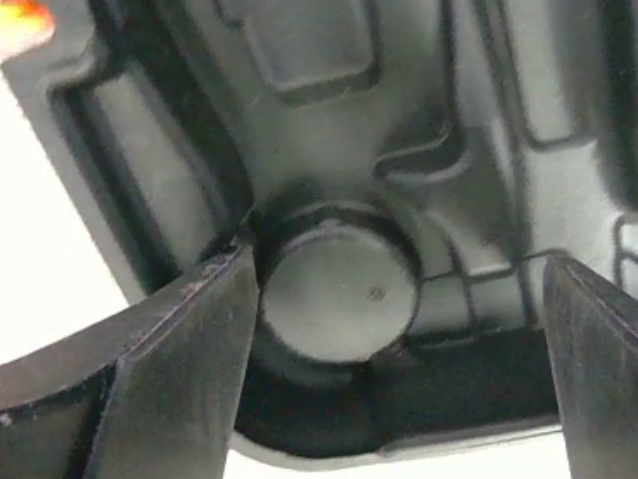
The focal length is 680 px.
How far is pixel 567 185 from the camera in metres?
0.143

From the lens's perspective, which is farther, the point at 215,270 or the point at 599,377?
the point at 215,270

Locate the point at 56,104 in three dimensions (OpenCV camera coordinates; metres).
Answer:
(-0.045, -0.023, 0.120)

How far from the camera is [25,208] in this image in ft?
0.552

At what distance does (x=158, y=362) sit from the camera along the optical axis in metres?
0.096

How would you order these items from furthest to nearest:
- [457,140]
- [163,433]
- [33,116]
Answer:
[457,140]
[33,116]
[163,433]

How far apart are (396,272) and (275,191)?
3.2cm

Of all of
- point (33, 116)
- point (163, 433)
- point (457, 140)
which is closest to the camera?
point (163, 433)

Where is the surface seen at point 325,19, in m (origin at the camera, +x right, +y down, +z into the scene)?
(0.001, -0.044, 0.132)

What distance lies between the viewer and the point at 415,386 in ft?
0.562

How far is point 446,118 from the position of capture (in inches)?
5.54

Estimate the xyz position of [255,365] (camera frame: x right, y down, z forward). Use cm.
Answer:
(-1.5, 3.0, 17.1)

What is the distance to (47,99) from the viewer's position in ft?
0.392

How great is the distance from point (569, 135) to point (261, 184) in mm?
68

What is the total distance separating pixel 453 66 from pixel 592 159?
0.037m

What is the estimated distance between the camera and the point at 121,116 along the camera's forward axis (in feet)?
0.414

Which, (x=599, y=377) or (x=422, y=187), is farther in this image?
(x=422, y=187)

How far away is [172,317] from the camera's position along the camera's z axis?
4.19 inches

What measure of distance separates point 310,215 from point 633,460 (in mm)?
85

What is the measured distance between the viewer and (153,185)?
0.133 meters

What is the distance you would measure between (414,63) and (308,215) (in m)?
0.041

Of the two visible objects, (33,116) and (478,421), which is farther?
(478,421)

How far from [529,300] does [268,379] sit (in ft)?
0.219
